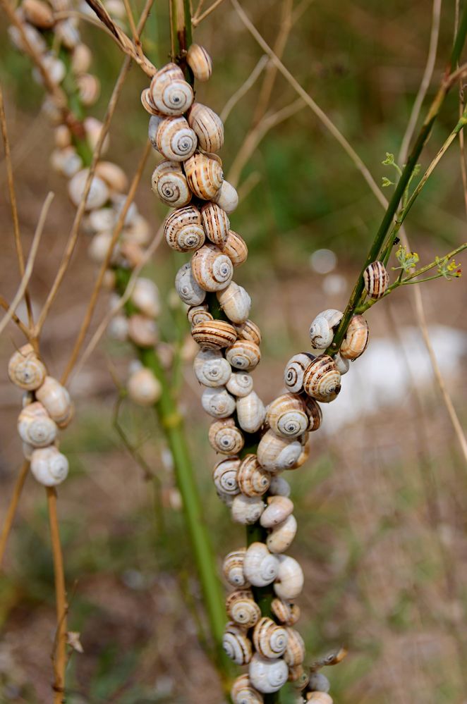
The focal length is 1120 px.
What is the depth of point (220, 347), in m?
0.335
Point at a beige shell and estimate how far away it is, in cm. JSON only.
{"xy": [322, 379], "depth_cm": 31.8}
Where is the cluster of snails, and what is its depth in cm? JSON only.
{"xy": [40, 416], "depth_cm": 39.0}
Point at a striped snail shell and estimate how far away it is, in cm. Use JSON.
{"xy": [171, 91], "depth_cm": 30.7}
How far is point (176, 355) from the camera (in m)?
0.530
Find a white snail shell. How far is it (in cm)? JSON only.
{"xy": [27, 368], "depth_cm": 38.3}
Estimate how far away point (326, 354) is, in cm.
32.6
